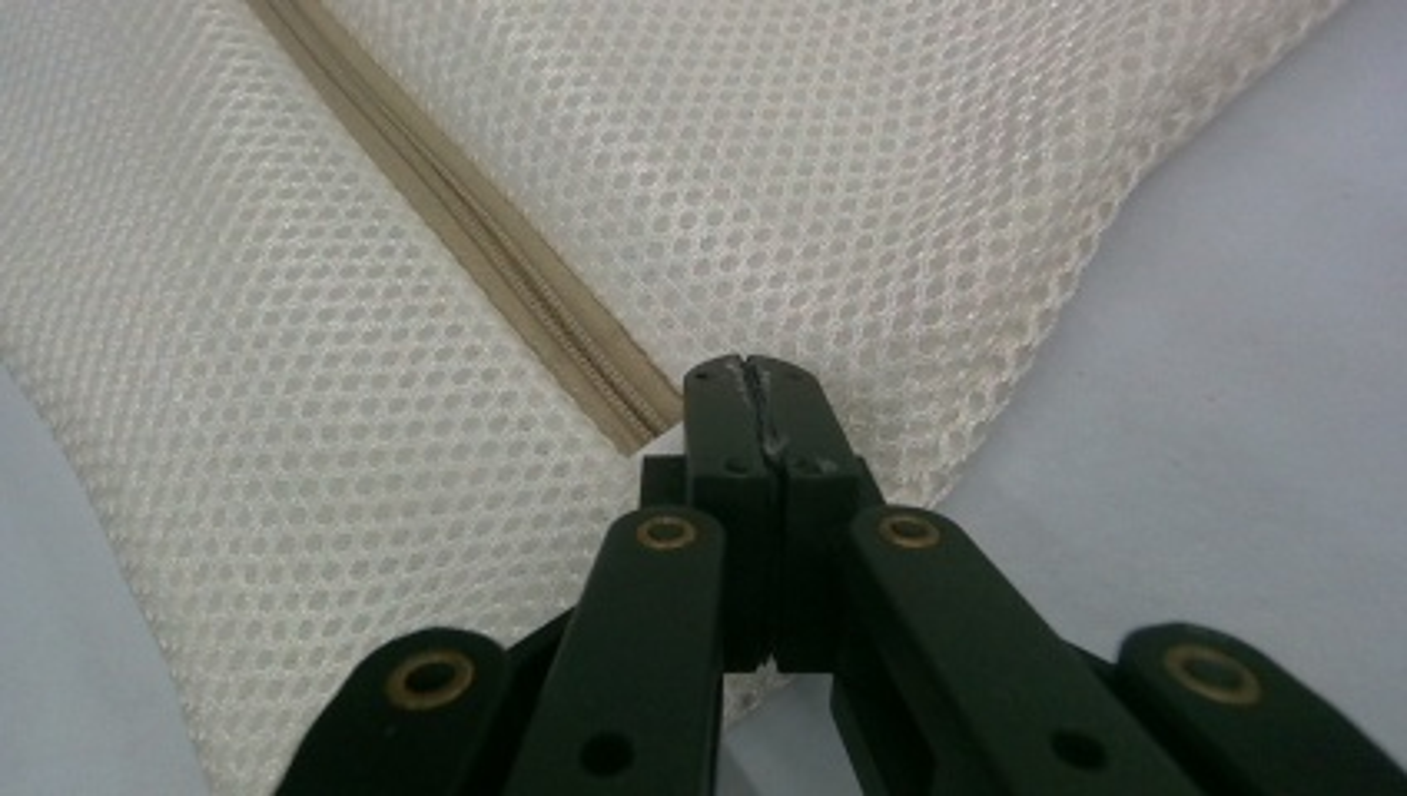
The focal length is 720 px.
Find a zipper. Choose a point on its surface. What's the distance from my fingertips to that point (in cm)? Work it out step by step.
Where the fingertips would meet: at (759, 439), depth ≈ 11.2 cm
Zipper: at (499, 266), depth ≈ 11.9 cm
Ahead = object depth − fingertip depth = 11.9 − 11.2 = 0.7 cm
Right of the fingertips ≈ -4.2 cm
Down from the fingertips ≈ -2.8 cm
Straight-line distance = √(ahead² + right² + down²) = √(0.7² + (-4.2)² + (-2.8)²) = 5.1 cm
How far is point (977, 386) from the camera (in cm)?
9.4
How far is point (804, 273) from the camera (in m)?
0.105
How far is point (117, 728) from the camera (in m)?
0.115
